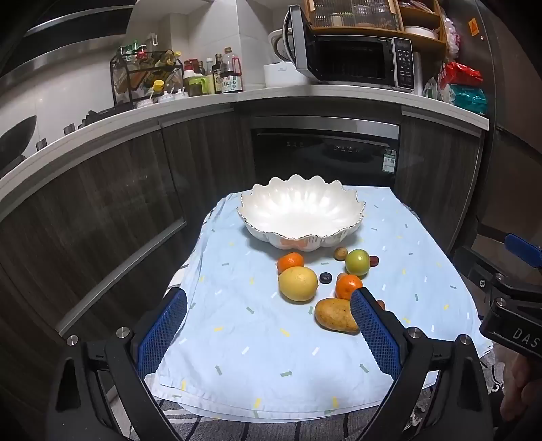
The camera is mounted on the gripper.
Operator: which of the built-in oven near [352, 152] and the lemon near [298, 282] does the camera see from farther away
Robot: built-in oven
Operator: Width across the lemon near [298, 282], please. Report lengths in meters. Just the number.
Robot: 0.058
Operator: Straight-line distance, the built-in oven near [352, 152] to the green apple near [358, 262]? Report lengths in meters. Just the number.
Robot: 0.490
